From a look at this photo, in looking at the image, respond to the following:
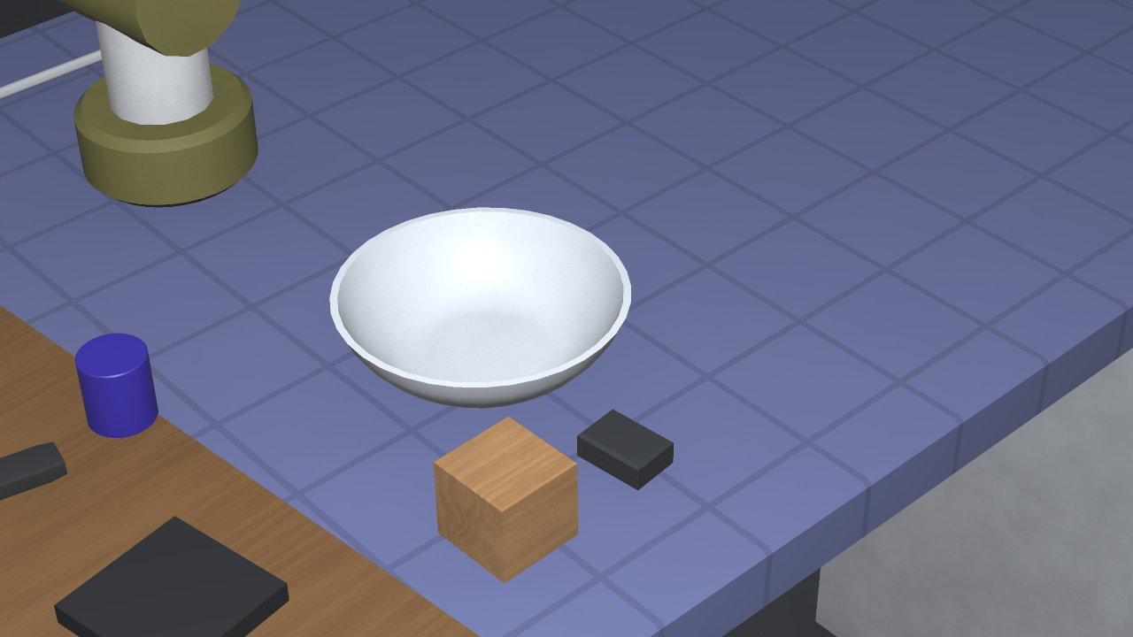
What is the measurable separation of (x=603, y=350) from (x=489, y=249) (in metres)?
0.092

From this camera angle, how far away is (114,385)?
0.734 metres

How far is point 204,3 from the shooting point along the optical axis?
2.735ft

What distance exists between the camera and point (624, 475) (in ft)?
2.374

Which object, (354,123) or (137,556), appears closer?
(137,556)

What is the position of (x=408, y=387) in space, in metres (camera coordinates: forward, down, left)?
(0.732, 0.025, 0.059)

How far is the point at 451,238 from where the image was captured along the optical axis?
2.663ft

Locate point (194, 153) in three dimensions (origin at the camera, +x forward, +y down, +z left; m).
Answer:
(0.858, -0.072, 0.162)

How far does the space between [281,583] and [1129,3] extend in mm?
575

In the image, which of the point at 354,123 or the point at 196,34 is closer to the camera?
the point at 196,34

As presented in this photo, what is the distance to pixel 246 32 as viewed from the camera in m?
1.000

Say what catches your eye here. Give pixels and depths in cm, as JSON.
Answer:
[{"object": "cube", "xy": [506, 498], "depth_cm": 66.9}, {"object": "block", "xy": [625, 449], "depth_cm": 72.4}]

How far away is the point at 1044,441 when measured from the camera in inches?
62.61

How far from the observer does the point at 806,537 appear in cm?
71.3

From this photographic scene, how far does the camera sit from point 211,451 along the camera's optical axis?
0.743 m

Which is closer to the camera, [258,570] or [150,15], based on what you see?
[258,570]

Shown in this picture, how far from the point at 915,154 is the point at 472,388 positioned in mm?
285

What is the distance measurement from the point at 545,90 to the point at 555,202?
0.316 feet
